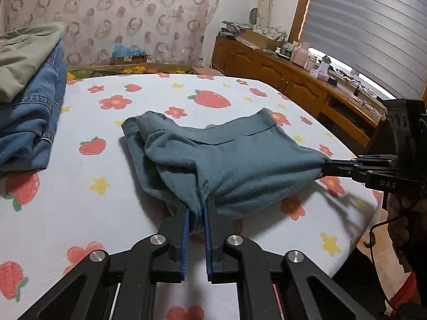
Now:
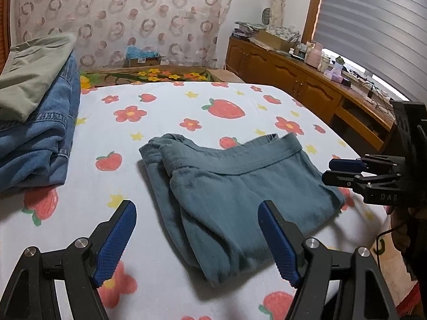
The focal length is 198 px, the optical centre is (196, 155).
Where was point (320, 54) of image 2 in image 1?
[306, 53]
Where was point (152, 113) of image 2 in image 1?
[137, 102]
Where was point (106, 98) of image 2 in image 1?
[91, 88]
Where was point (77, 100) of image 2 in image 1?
[63, 89]
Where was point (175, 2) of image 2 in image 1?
[163, 0]
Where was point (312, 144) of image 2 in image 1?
[299, 134]
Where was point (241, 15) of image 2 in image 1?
[229, 14]
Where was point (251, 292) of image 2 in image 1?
hidden
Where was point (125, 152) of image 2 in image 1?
[109, 137]
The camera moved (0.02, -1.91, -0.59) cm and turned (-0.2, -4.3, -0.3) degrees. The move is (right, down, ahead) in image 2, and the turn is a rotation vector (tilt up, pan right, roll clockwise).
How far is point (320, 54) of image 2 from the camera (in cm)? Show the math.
In image 1: (306, 53)
Lens distortion: too large to triangulate
Estimated depth: about 135.2 cm
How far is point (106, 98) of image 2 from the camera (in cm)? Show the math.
In image 1: (91, 88)
Lens distortion: too large to triangulate
Estimated depth: about 33.8 cm
